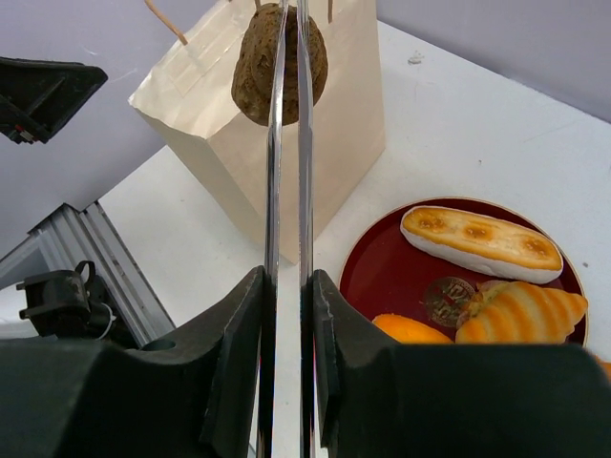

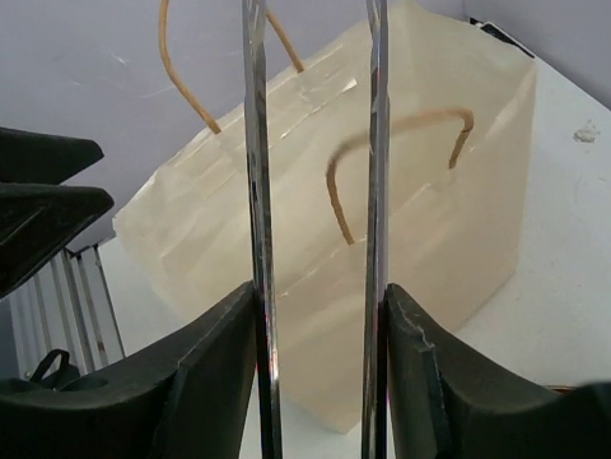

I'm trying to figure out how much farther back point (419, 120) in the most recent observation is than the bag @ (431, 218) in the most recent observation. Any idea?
10.4 centimeters.
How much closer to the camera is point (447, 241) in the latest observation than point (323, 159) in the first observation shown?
12.7 centimeters.
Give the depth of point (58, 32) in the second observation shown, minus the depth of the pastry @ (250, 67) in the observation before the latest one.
36.5 centimeters.
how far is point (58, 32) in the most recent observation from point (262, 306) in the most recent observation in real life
56.3 centimeters.
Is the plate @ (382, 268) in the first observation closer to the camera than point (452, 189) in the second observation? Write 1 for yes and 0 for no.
0
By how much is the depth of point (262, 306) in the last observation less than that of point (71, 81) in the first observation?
18.5 centimeters.
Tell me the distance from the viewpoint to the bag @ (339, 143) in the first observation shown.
49.3 centimeters.
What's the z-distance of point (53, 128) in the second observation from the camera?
64.8 centimeters.
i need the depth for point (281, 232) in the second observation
43.1 centimeters.
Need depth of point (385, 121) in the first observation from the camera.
67.1 centimeters.
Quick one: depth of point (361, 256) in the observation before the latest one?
56.0 centimeters.
